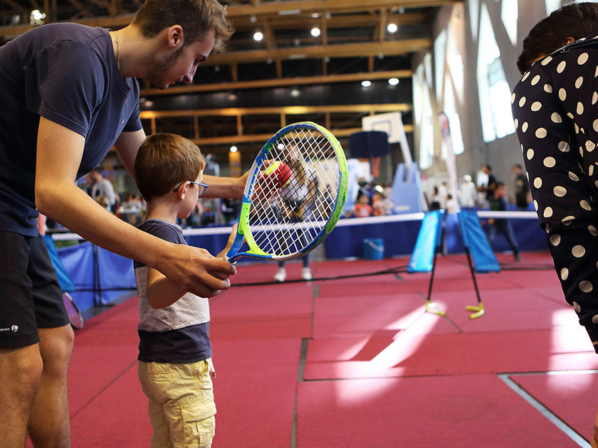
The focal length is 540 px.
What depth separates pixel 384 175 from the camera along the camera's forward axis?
75.1 ft

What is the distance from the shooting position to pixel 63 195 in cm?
108

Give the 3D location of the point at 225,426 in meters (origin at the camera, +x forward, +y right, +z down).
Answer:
(2.45, -0.34, 0.93)

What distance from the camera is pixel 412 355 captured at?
352 cm

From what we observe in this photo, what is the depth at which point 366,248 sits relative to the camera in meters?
10.4

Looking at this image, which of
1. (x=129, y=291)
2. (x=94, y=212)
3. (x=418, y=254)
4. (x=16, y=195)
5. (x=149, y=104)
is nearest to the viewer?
(x=94, y=212)

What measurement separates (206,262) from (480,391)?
218cm

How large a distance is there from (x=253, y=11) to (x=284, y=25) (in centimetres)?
415

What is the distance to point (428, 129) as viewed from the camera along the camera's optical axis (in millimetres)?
20070

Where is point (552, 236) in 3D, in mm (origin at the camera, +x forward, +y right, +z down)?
(1127, 519, 26)

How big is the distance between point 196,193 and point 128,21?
14.0 metres

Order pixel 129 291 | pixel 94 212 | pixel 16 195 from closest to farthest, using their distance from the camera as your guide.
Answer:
pixel 94 212 → pixel 16 195 → pixel 129 291

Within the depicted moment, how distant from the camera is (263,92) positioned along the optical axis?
70.4 ft

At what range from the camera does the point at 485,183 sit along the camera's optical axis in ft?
40.8

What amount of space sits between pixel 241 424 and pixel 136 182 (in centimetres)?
136

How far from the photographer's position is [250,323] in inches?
191

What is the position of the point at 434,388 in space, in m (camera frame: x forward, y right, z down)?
(2.85, 0.71, 0.86)

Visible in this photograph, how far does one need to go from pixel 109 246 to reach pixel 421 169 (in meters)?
21.6

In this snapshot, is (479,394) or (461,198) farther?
(461,198)

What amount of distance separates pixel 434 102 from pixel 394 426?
58.2 feet

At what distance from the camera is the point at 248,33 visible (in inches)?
736

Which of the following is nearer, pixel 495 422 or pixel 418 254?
pixel 495 422

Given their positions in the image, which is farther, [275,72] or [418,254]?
[275,72]
